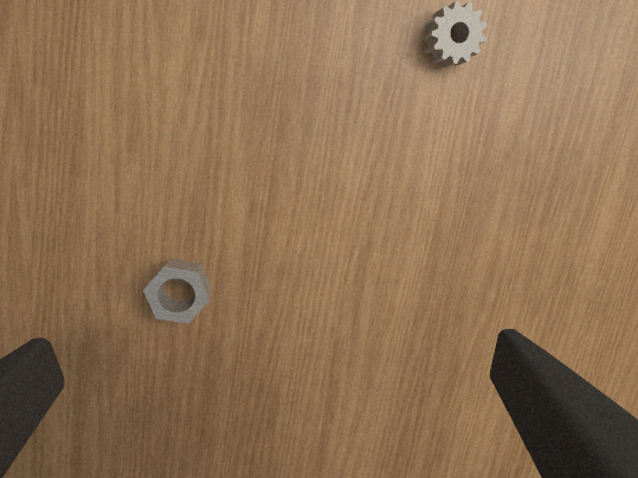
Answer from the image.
> Tell me: pixel (442, 247) or pixel (264, 50), which is nearer the camera?
pixel (264, 50)
> What is the depth value of pixel (12, 193) in centimetres?
18.5
> How far is pixel (442, 247) away from the gear seen at (463, 30) in centimetres?
10.2
> Distance, pixel (230, 172) to the nut seen at (172, 305) in centimetres?
6.9
> Checking: how far is the nut seen at (172, 305) from my camera right now in centimetres?
20.0
> What depth would a depth sensor at the camera report for pixel (114, 276) in centimetres?
20.0
> From this vantage point, how far off is pixel (221, 124) in centimetres?
19.1
